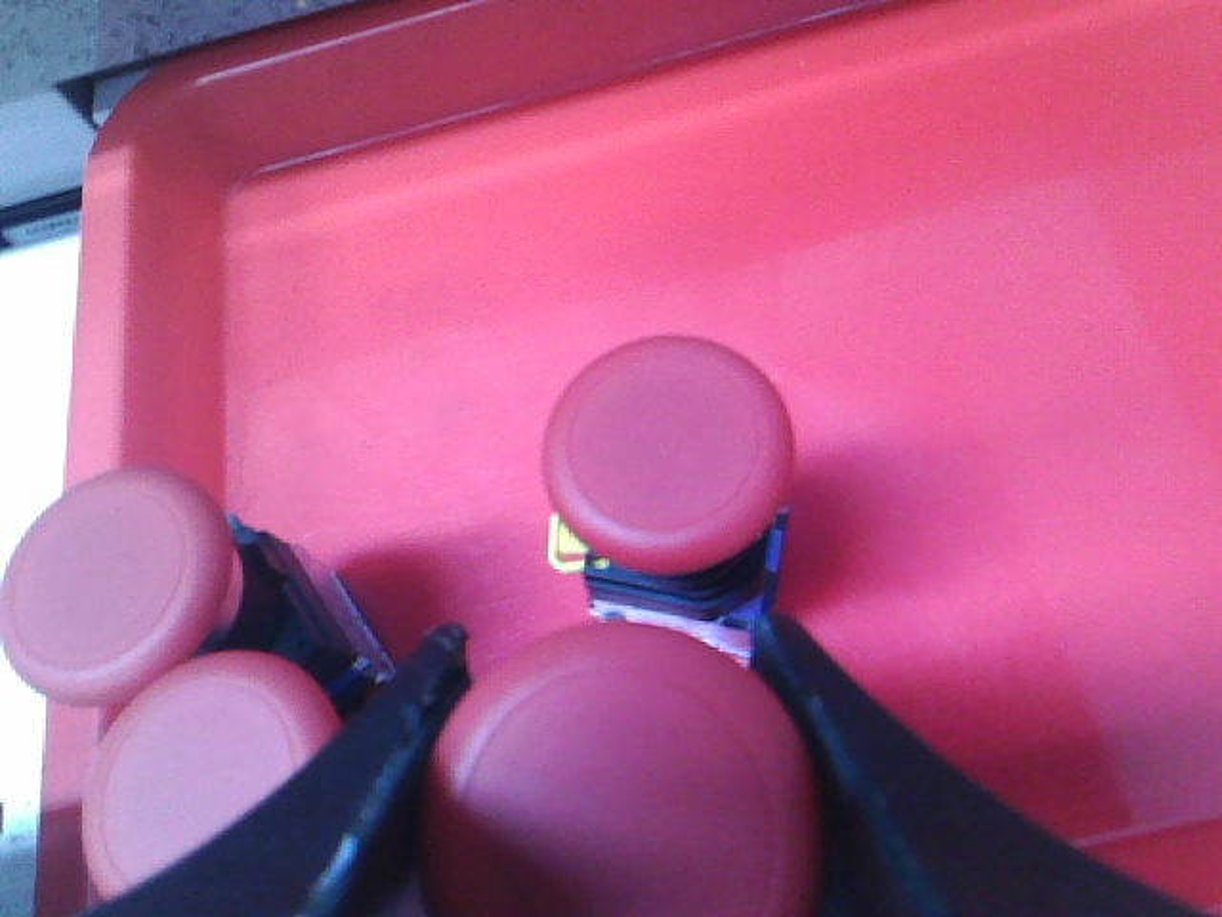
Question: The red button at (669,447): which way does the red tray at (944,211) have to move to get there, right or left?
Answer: Left

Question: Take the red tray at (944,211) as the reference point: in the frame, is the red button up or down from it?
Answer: Down

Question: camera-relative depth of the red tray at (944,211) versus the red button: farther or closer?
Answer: Farther

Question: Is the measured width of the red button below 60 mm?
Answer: Yes

